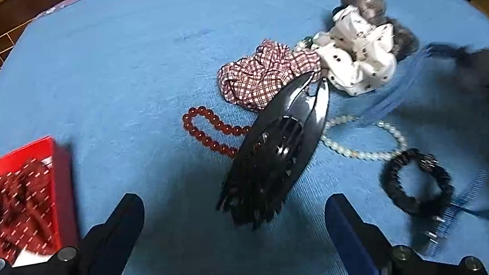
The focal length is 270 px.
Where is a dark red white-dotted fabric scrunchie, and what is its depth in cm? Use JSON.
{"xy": [249, 81], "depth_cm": 20.7}
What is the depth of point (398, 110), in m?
0.211
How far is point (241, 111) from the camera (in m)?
0.226
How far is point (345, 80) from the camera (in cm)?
20.5
